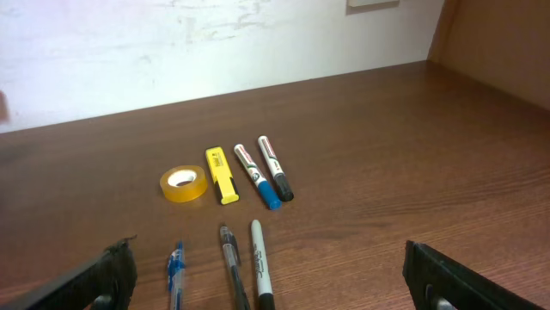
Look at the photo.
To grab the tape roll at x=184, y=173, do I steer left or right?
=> Left.
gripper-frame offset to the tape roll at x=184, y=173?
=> Left 11.9 centimeters, down 10.6 centimeters, forward 25.4 centimeters.
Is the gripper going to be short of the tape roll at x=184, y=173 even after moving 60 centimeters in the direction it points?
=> No.
